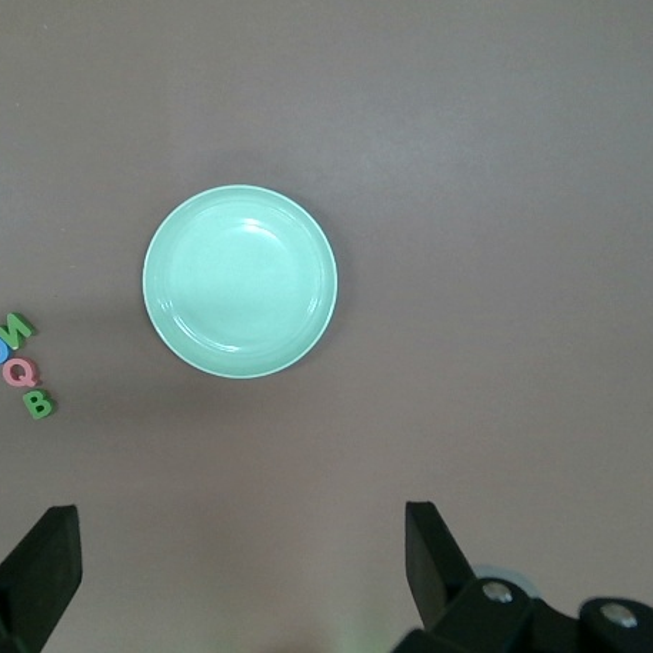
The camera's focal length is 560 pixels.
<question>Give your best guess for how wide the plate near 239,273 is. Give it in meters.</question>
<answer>0.197</answer>
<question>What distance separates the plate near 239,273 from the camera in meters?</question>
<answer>0.585</answer>
